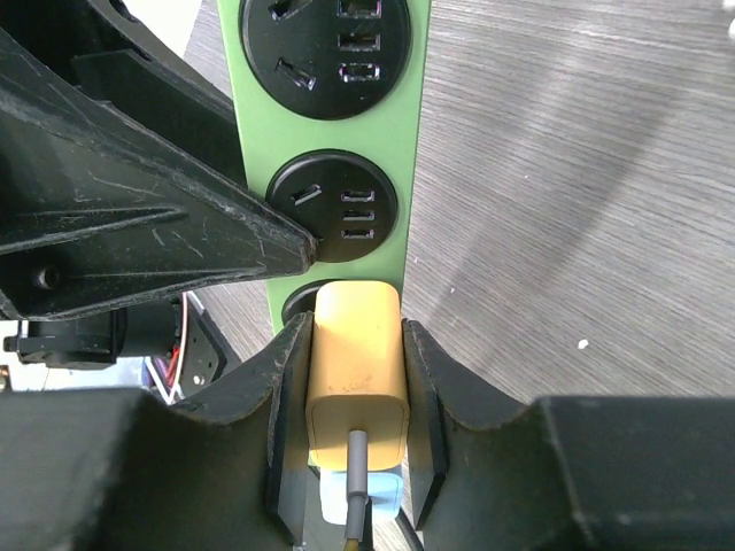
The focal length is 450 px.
Q1. For the spot at pixel 385,412 and the spot at pixel 445,466, which is farther from the camera?
A1. the spot at pixel 385,412

Q2. For this image, determine the depth of the spot at pixel 293,398. [centimetres]
A2. roughly 10.1cm

Q3. Need depth of the spot at pixel 95,365 from the camera. [centimetres]
A3. roughly 40.2cm

Q4. Give me the range from the camera to the spot at pixel 648,242. [centimetres]
A4. roughly 20.8cm

